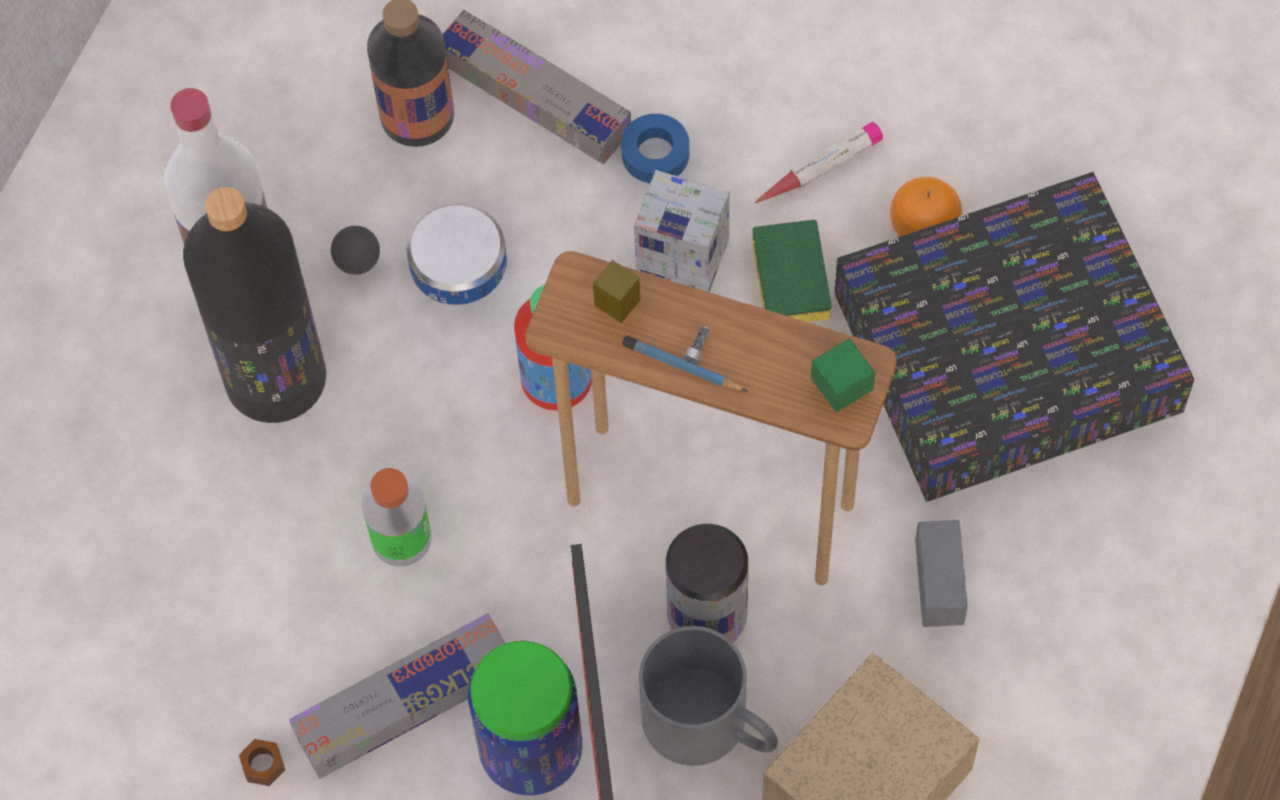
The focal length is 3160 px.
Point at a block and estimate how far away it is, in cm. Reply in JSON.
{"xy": [941, 573], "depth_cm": 257.4}
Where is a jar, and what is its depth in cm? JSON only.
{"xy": [526, 718], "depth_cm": 241.9}
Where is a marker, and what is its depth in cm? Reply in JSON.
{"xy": [826, 160], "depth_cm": 276.4}
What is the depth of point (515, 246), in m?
2.755
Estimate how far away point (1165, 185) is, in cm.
276.7
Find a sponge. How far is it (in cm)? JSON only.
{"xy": [792, 270], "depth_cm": 271.3}
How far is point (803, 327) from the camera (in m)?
2.381
